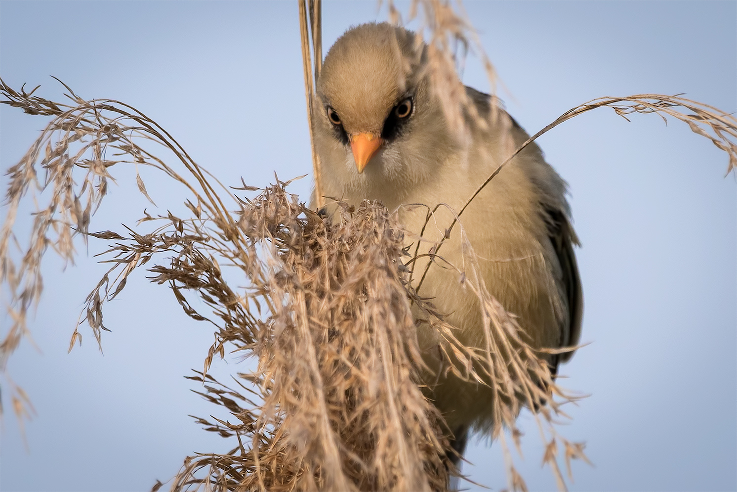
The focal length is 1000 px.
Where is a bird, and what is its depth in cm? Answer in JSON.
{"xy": [444, 170], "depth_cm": 18.0}
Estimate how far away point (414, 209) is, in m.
0.18
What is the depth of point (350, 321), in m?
0.13
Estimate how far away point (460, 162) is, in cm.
18.0
